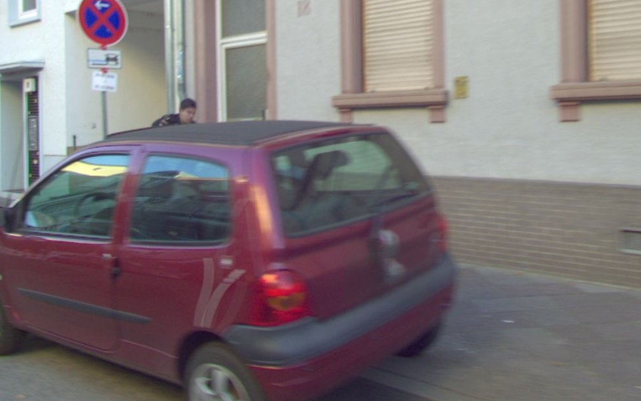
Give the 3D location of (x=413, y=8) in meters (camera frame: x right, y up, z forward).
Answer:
(0.97, 1.93, 6.58)

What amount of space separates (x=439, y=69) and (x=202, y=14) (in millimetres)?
3788

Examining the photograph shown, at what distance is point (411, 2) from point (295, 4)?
1.51 m

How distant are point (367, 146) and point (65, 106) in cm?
914

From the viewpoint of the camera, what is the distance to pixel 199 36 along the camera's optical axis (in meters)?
8.62

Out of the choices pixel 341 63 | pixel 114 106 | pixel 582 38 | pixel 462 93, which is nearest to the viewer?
pixel 582 38

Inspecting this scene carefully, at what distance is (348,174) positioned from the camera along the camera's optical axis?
11.2 ft

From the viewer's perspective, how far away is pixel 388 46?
683cm

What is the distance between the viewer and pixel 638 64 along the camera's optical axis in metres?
5.24

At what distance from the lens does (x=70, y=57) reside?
1108 centimetres

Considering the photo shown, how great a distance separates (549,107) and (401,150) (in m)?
2.69

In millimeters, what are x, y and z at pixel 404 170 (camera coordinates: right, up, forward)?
(443, 155, 3397)

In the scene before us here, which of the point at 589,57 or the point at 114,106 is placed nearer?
the point at 589,57

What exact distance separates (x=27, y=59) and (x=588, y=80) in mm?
10254

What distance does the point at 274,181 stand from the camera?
13.5ft

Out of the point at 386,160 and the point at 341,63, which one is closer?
the point at 386,160

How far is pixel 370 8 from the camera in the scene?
6.90 m

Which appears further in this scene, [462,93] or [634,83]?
[462,93]

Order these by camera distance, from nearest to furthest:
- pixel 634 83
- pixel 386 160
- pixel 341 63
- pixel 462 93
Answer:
pixel 386 160 → pixel 634 83 → pixel 462 93 → pixel 341 63

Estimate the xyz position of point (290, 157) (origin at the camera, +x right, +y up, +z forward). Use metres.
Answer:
(-0.13, 0.19, 2.93)

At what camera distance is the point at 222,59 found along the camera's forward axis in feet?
28.6

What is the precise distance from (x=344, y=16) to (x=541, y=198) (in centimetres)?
285

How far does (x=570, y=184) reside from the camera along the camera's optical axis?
543cm
